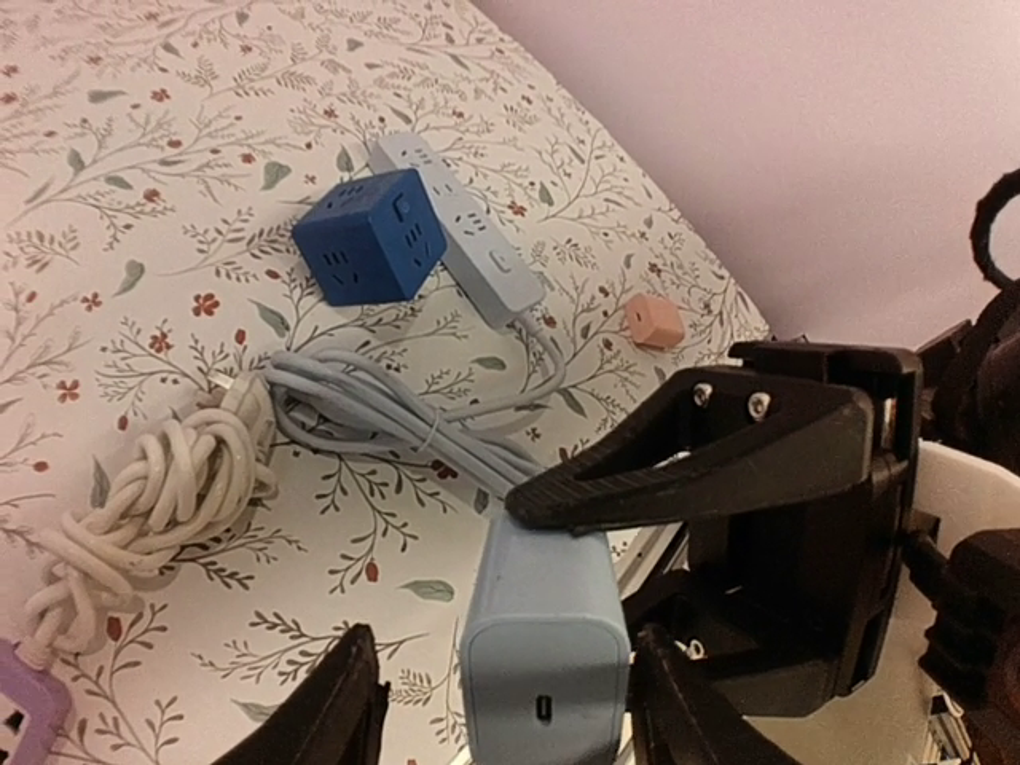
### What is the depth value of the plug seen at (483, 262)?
14.5 inches

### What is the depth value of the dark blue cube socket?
10.7 inches

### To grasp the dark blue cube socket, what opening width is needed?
3.1 inches

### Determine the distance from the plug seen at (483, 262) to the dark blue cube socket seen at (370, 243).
4.4 inches

